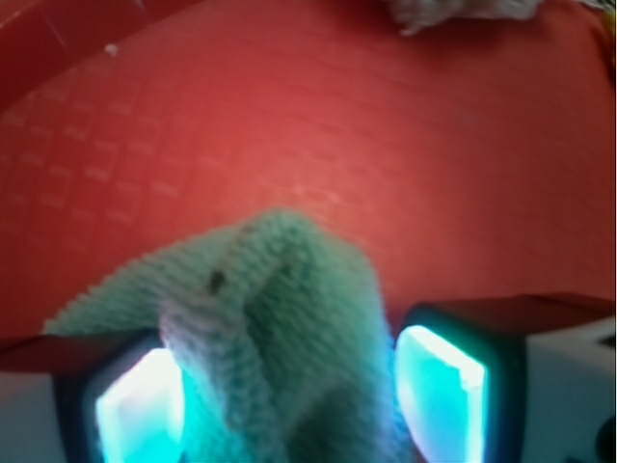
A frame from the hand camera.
What's the distance from my viewpoint to the spot at (71, 259)?
=> Roughly 66 mm.
What's the distance from my viewpoint to the spot at (407, 236)?
=> Roughly 74 mm.
What's the distance from my viewpoint to the spot at (152, 70)?
=> Roughly 72 mm.
What's the distance from my viewpoint to the spot at (402, 182)?
=> Roughly 75 mm.
What's the distance from my viewpoint to the spot at (161, 28)?
=> Roughly 74 mm.
What's the distance from my viewpoint to the spot at (280, 59)?
=> Roughly 76 mm.
Depth of the spot at (531, 250) from the viewer?
=> About 76 mm from the camera.
